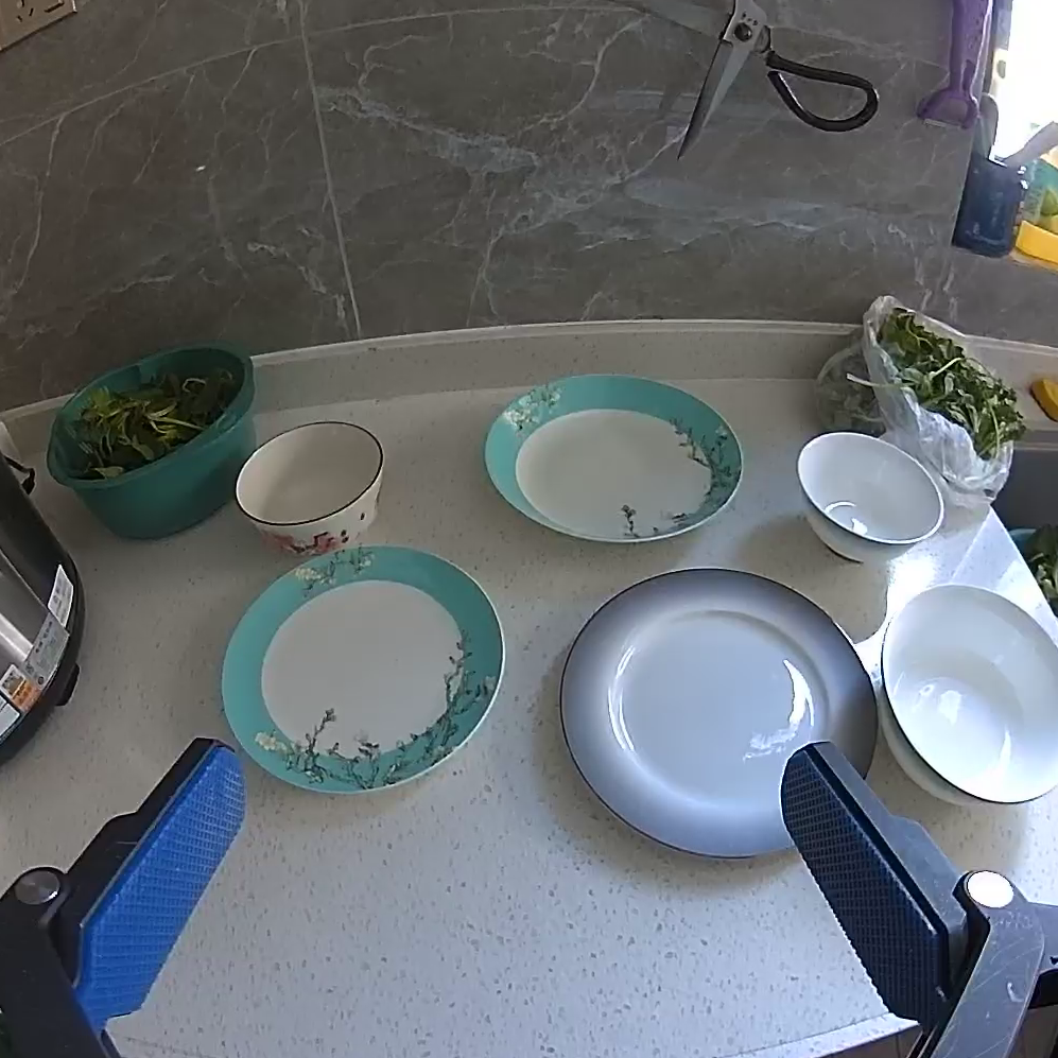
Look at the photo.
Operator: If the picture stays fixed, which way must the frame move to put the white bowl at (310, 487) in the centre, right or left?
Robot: left
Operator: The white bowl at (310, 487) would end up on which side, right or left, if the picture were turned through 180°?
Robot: right
